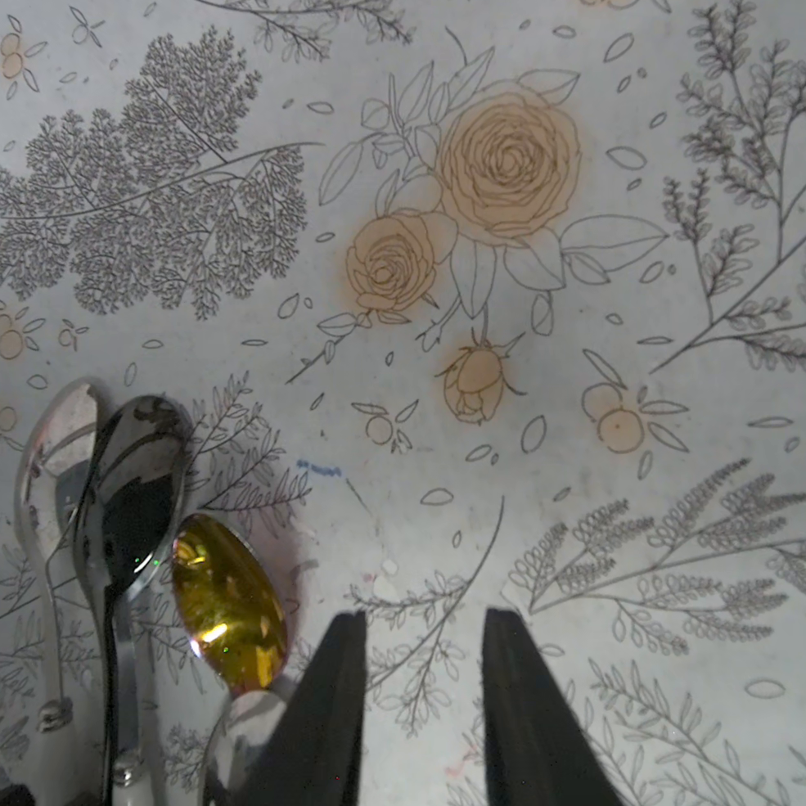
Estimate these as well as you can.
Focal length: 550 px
> Measured only along the gripper's pointing direction, how far away from the fingertips is the spoon near (139,456) (m)? No need to be exact.
The fingertips would come level with the spoon near (139,456) after a forward move of 0.07 metres.
> Does the spoon near (139,456) appear on the left or right relative to the tool tip?
Measured against the claw, the spoon near (139,456) lies left.
